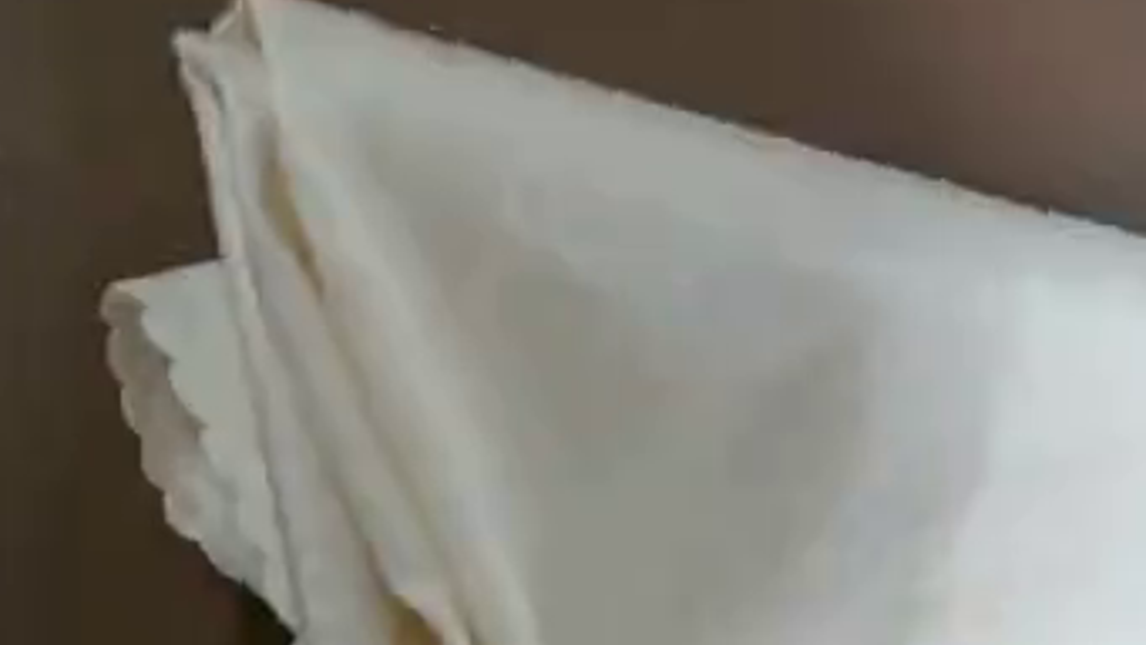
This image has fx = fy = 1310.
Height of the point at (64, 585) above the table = 0.0 centimetres
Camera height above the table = 19.6 centimetres
